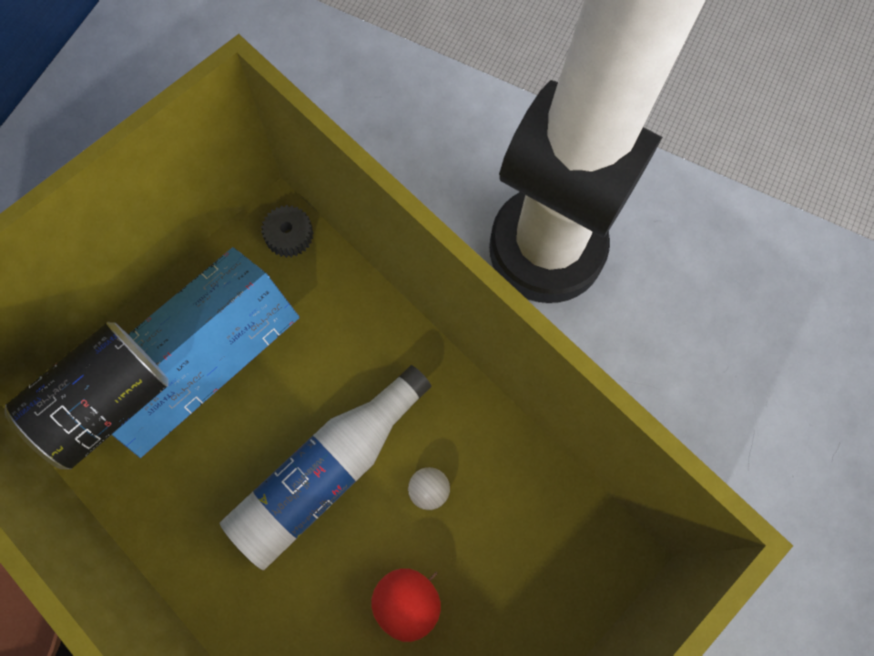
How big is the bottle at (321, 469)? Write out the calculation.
Actual size: about 23.1 cm
Opposite edges: (239, 549), (421, 373)
Size in pixels = sqrt((421 - 239)^2 + (549 - 373)^2) = 253 px
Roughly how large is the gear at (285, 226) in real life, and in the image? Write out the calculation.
Actual size: about 5.5 cm
Opposite edges: (279, 208), (295, 255)
Size in pixels = sqrt((295 - 279)^2 + (255 - 208)^2) = 50 px
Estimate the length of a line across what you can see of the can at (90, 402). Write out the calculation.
Actual size: about 7.2 cm
Opposite edges: (56, 363), (114, 431)
Size in pixels = sqrt((114 - 56)^2 + (431 - 363)^2) = 89 px
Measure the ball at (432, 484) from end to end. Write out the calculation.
Actual size: about 3.8 cm
Opposite edges: (414, 503), (443, 474)
Size in pixels = sqrt((443 - 414)^2 + (503 - 474)^2) = 41 px
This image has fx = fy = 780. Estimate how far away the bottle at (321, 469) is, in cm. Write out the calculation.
Distance = focal length * actual size / size in pixels = 780 * 23.1 / 253 = 71.2 cm
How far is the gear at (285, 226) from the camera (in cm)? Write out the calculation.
Distance = focal length * actual size / size in pixels = 780 * 5.5 / 50 = 85.8 cm
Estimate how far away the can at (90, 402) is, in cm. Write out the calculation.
Distance = focal length * actual size / size in pixels = 780 * 7.2 / 89 = 63.1 cm
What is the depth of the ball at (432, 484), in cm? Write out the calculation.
Distance = focal length * actual size / size in pixels = 780 * 3.8 / 41 = 72.3 cm
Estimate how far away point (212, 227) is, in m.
0.846
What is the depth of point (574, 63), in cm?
55.4
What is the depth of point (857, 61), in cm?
200.4
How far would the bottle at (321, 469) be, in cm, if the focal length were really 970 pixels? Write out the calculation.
Distance = focal length * actual size / size in pixels = 970 * 23.1 / 253 = 88.6 cm
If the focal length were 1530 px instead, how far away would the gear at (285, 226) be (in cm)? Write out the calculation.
Distance = focal length * actual size / size in pixels = 1530 * 5.5 / 50 = 168.3 cm
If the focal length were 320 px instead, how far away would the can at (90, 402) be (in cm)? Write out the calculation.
Distance = focal length * actual size / size in pixels = 320 * 7.2 / 89 = 25.9 cm
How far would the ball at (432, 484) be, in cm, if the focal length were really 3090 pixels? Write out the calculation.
Distance = focal length * actual size / size in pixels = 3090 * 3.8 / 41 = 286.4 cm
